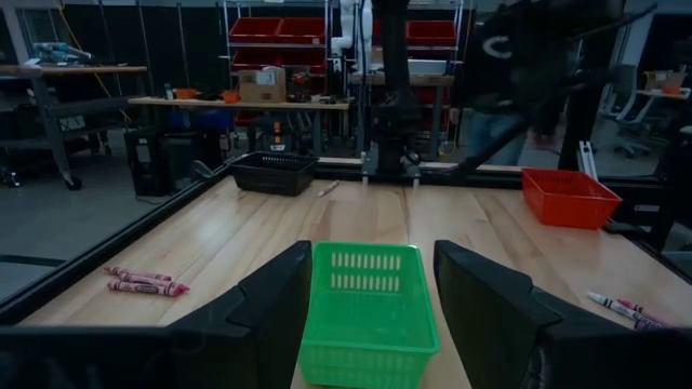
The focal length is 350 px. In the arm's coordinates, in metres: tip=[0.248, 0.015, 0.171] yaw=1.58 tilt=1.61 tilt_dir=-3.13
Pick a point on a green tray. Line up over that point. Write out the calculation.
Green tray: pixel (359, 285)
Where the gripper would land: below the image
Error right in the image ≈ 0.003 m
Error up in the image ≈ 0.234 m
Image right, in the arm's axes = (cos(yaw), sin(yaw)) = (cos(1.58), sin(1.58)) = (-0.009, 1.000)
Image up, in the arm's axes = (-sin(yaw), cos(yaw)) = (-1.000, -0.009)
Move = error right · image right + error up · image up = 0.003 · (-0.009, 1.000) + 0.234 · (-1.000, -0.009) = (-0.234, 0.001) m
Goal = tip + move = (0.248, 0.015) + (-0.234, 0.001) = (0.014, 0.016) m
Length of the move = √((-0.234)² + 0.001²) = 0.234 m
Lined up already (within 0.02 m)? 0.234 ≥ 0.02, so no
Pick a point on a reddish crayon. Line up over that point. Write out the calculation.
Reddish crayon: pixel (116, 269)
Where the gripper would land: below the image
Error right in the image ≈ -0.286 m
Error up in the image ≈ 0.267 m
Image right, in the arm's axes = (cos(yaw), sin(yaw)) = (cos(1.58), sin(1.58)) = (-0.009, 1.000)
Image up, in the arm's axes = (-sin(yaw), cos(yaw)) = (-1.000, -0.009)
Move = error right · image right + error up · image up = -0.286 · (-0.009, 1.000) + 0.267 · (-1.000, -0.009) = (-0.264, -0.288) m
Goal = tip + move = (0.248, 0.015) + (-0.264, -0.288) = (-0.016, -0.273) m
Length of the move = √((-0.264)² + (-0.288)²) = 0.391 m
Lined up already (within 0.02 m)? 0.391 ≥ 0.02, so no
